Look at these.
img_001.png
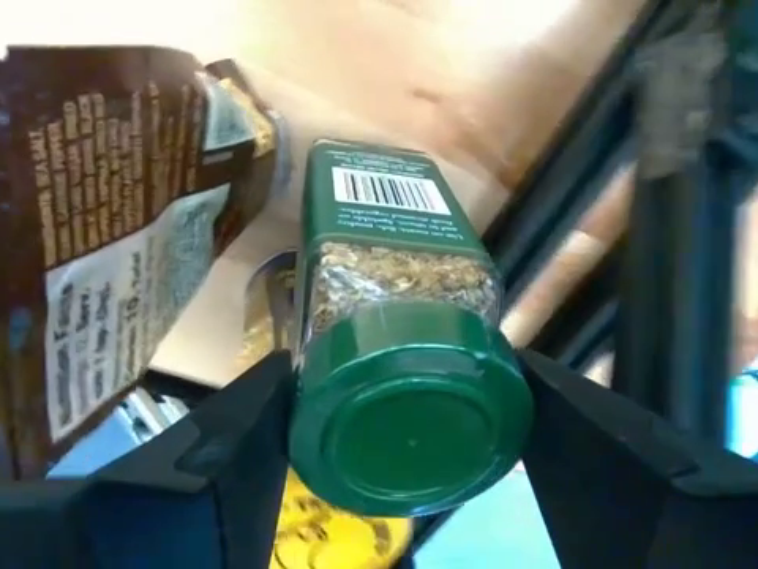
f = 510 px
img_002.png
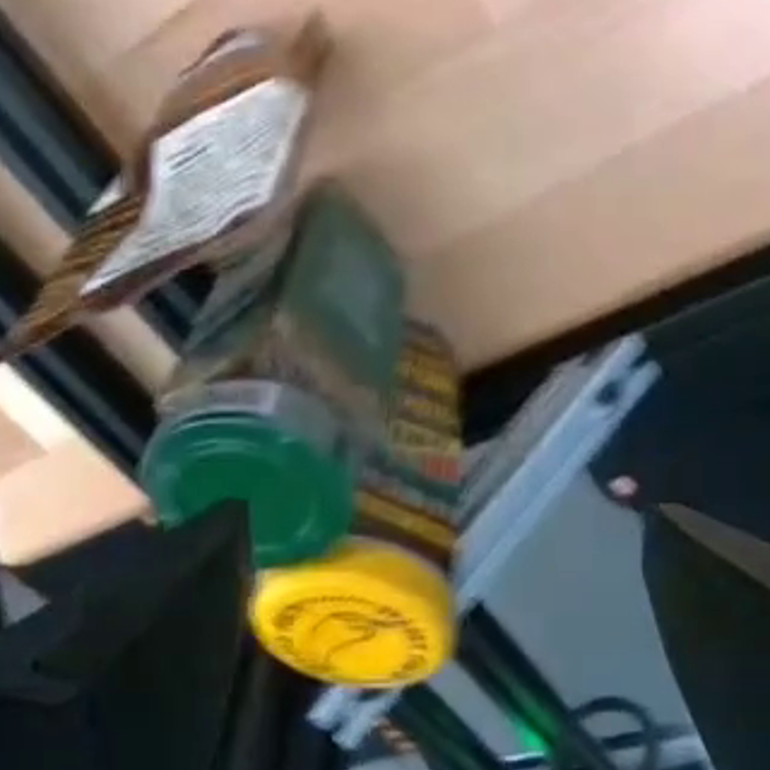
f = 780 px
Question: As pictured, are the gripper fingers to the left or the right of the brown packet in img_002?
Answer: right

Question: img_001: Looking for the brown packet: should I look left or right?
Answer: left

